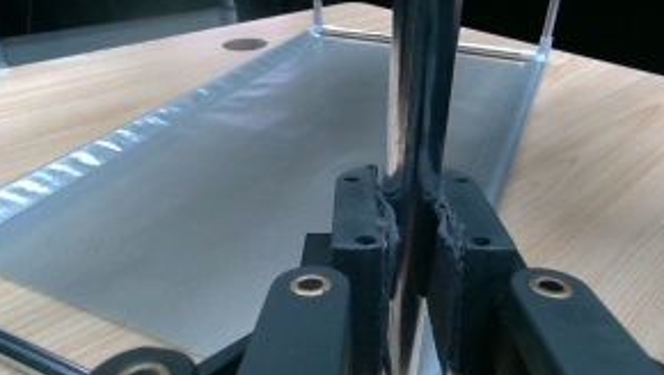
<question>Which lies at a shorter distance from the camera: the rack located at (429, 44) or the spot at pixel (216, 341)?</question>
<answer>The rack located at (429, 44).</answer>
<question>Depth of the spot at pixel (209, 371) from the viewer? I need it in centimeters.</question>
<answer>6.7 centimeters.</answer>
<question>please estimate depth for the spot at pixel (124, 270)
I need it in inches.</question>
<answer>9.7 inches.</answer>
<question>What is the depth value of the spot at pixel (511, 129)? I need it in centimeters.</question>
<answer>37.8 centimeters.</answer>
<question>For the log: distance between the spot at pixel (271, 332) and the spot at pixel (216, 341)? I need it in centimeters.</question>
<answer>15.8 centimeters.</answer>
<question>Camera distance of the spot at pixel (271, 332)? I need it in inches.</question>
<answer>2.5 inches.</answer>
